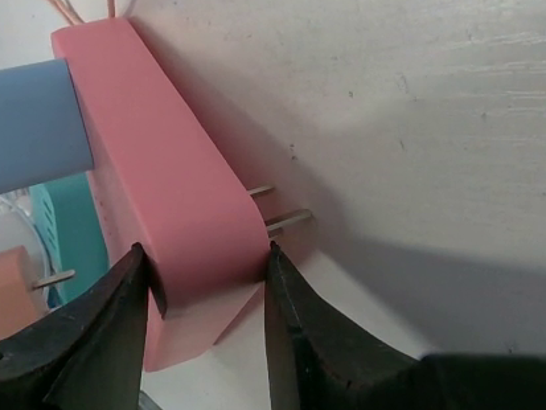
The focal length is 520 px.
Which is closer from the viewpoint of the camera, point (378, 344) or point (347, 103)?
point (378, 344)

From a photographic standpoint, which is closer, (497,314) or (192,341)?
(497,314)

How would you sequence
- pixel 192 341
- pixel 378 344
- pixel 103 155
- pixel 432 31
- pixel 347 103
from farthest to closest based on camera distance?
pixel 192 341
pixel 103 155
pixel 347 103
pixel 432 31
pixel 378 344

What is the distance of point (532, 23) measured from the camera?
9.3 centimetres

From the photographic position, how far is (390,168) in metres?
0.13

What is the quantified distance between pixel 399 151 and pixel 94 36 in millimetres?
121

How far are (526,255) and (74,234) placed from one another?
26.2cm

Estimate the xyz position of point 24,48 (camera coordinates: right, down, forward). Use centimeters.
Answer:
(-17.4, -11.0, 34.7)

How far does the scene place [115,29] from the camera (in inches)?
7.35

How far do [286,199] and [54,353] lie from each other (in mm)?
99

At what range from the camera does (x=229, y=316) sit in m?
0.16

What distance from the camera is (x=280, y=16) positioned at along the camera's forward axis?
14.1cm

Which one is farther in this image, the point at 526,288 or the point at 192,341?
the point at 192,341

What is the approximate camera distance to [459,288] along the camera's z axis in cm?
12.3

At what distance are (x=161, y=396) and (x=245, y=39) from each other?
26.2 centimetres

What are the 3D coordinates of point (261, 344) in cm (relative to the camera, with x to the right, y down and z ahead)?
(-0.5, 5.5, 20.6)

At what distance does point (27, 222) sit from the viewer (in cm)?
35.1

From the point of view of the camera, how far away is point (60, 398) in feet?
0.21

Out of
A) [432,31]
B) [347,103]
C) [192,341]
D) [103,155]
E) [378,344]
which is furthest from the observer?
[192,341]

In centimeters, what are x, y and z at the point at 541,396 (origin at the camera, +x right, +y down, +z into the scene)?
(1.7, 1.2, 3.4)

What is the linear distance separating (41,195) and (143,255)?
0.20m

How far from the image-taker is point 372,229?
139 millimetres

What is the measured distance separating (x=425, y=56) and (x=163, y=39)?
0.377 feet
